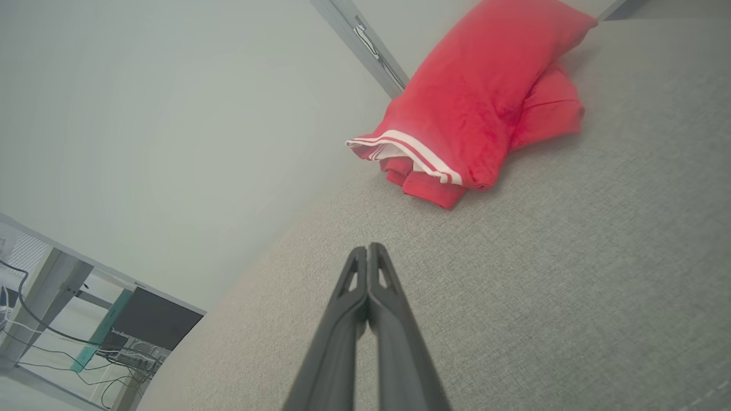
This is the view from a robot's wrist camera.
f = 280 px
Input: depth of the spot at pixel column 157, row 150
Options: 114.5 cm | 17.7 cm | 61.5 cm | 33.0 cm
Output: 61.5 cm
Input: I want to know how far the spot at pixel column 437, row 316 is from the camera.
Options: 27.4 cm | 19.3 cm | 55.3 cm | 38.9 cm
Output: 19.3 cm
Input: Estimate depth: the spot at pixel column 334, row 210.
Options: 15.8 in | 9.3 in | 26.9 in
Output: 15.8 in
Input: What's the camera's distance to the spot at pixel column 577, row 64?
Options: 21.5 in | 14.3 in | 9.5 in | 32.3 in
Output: 9.5 in
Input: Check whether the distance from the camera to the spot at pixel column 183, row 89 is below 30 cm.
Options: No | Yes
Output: No
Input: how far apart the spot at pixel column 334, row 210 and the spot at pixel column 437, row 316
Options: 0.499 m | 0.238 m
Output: 0.238 m
